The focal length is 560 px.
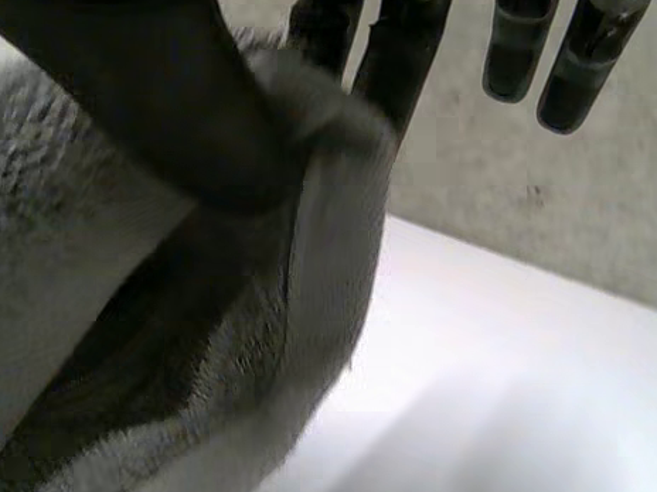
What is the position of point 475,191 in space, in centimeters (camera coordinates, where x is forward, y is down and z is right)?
(60.9, -6.0, 16.1)

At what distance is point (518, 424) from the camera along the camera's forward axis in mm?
354

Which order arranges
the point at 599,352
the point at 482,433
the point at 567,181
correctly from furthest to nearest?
1. the point at 567,181
2. the point at 599,352
3. the point at 482,433

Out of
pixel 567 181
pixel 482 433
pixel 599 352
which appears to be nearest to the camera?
pixel 482 433

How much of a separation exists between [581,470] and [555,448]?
0.02 metres

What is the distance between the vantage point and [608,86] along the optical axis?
51.7 cm

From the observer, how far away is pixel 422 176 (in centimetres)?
64.0

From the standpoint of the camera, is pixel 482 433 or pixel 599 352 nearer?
pixel 482 433

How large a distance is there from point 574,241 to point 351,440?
1.162ft

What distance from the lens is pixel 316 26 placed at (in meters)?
0.15

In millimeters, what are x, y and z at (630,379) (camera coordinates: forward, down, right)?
(405, 99, 224)

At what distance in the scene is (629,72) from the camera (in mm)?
506

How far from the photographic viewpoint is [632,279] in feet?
1.77

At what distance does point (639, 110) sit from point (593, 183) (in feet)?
0.25

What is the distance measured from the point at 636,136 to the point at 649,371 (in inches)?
8.81

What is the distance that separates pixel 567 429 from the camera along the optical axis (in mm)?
355

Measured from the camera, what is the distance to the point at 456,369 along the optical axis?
39.3 centimetres

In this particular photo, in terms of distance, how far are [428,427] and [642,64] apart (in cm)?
39.0

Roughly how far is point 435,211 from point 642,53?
0.26m

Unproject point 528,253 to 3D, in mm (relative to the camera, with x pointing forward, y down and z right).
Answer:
(590, 8, 214)

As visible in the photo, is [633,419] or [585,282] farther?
[585,282]

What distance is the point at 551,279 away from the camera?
555 millimetres

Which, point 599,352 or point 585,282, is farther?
point 585,282
